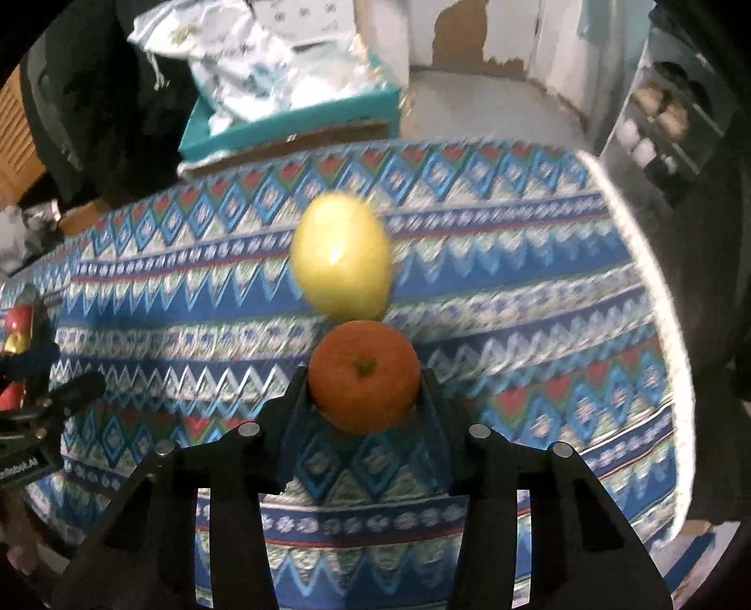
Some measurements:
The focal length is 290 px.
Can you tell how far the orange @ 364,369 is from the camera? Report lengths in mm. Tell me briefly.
97 mm or so.
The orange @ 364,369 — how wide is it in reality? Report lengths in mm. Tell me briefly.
Looks like 41 mm.
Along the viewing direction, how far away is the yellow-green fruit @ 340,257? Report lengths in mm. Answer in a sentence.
The depth is 151 mm.
